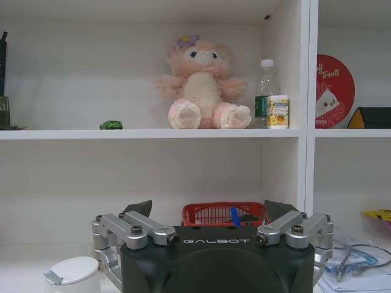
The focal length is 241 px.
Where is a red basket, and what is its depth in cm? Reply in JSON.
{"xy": [224, 214], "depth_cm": 76.7}
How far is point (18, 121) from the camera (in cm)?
71.3
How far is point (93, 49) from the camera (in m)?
0.713
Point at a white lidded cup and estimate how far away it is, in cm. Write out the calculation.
Pixel: (72, 272)
Edge pixels: (43, 274), (99, 274)
Apparent span = 99 - 43 = 56 px
Physical span ~ 9.3 cm
Depth = focal length * physical span / apparent span = 241 * 9.3 / 56 = 40.0 cm
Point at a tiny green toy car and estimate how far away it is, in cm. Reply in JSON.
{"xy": [111, 124], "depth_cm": 58.5}
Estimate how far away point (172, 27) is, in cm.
72.4
